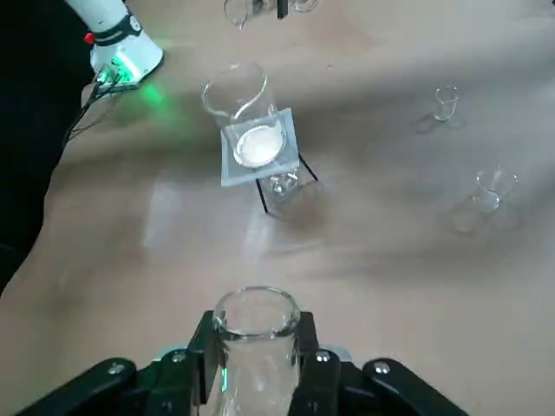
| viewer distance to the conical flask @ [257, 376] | 13.4 cm. |
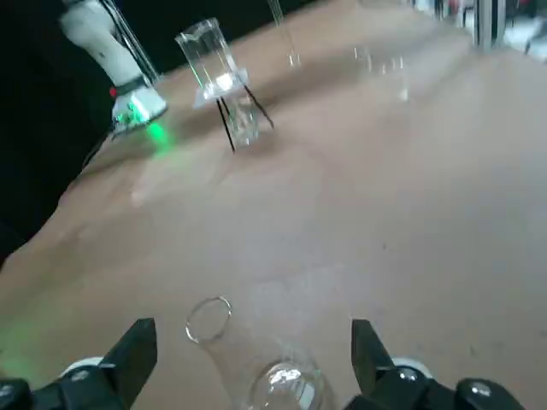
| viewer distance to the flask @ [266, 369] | 34.3 cm. |
